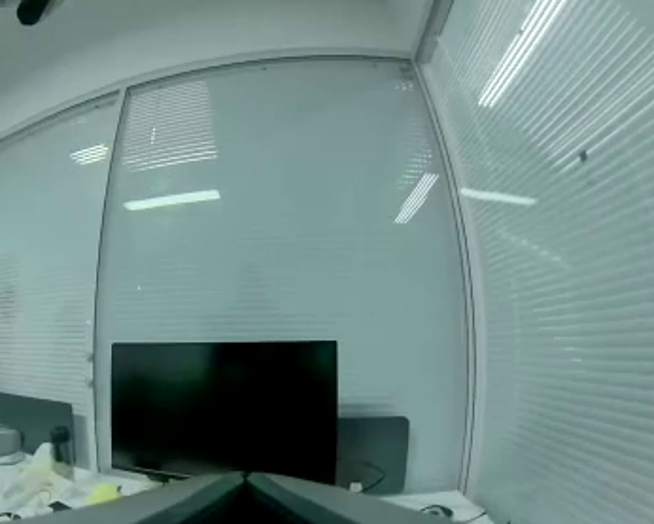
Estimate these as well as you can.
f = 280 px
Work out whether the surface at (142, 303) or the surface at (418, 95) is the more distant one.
The surface at (418, 95).
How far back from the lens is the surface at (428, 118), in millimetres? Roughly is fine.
About 1148 millimeters.
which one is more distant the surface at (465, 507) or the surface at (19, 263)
The surface at (19, 263).
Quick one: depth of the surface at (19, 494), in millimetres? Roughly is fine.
About 289 millimeters.
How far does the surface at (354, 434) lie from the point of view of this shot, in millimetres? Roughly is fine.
About 722 millimeters.
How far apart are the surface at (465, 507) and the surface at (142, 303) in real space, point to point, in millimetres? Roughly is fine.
About 1183 millimeters.
